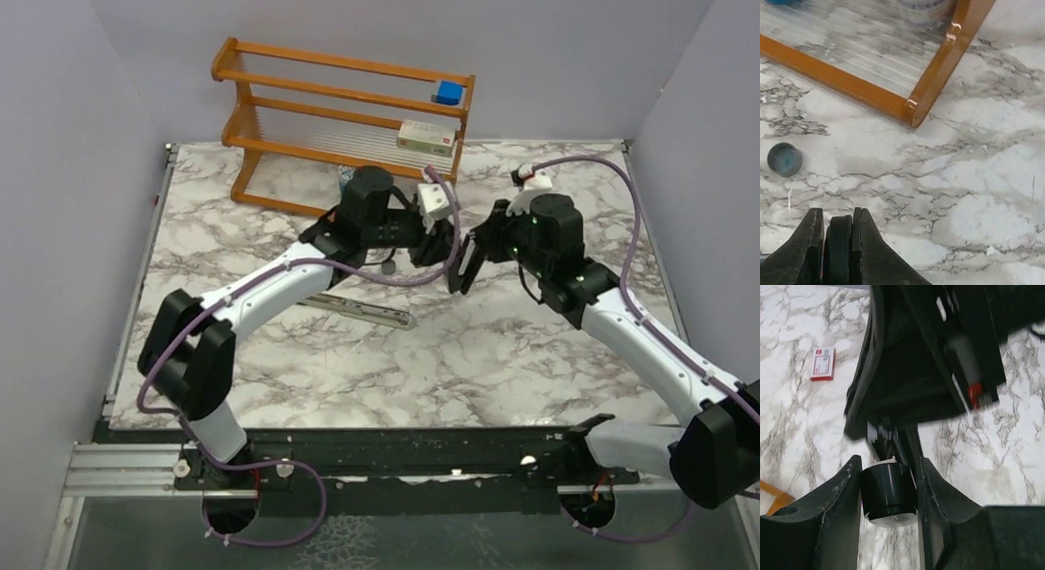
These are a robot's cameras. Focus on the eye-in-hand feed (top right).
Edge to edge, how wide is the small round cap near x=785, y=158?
Around 3.7 cm
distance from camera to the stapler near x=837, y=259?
Around 11.0 cm
